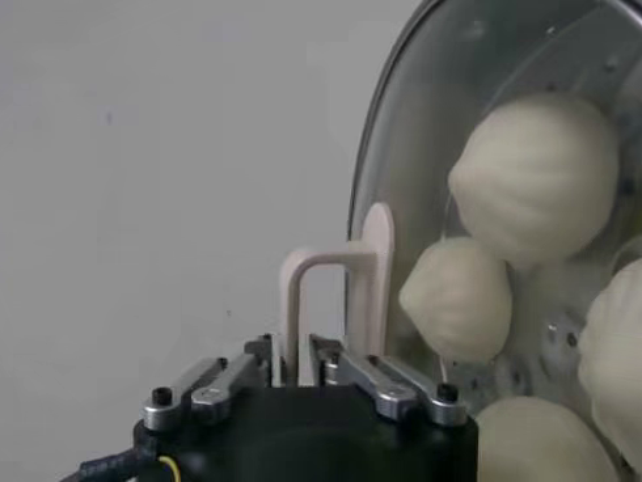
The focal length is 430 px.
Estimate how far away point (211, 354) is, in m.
0.524
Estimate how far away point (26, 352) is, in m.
0.519
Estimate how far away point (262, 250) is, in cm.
51.0
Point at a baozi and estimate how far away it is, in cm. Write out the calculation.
Position in the image: (455, 296)
Opposite edges: (416, 265), (506, 335)
Apparent size = √((506 - 416)² + (335 - 265)²) = 114 px
True size ≈ 6.3 cm
Depth = focal length · true size / apparent size = 430 · 6.3 / 114 = 23.8 cm
